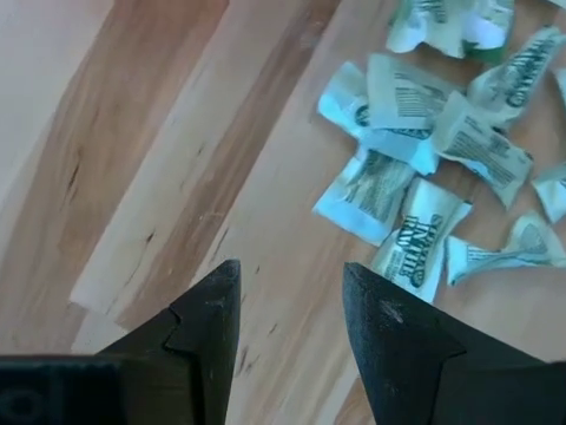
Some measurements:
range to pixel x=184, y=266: 17 cm.
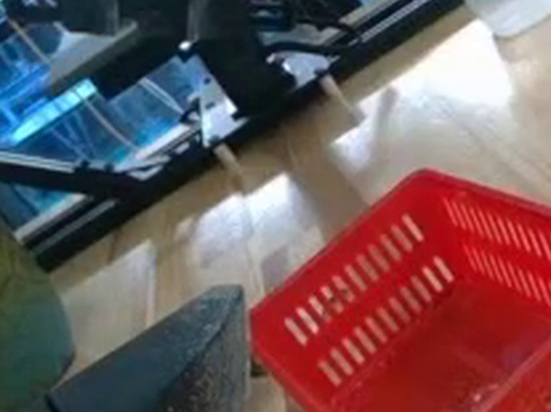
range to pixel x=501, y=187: 45 cm.
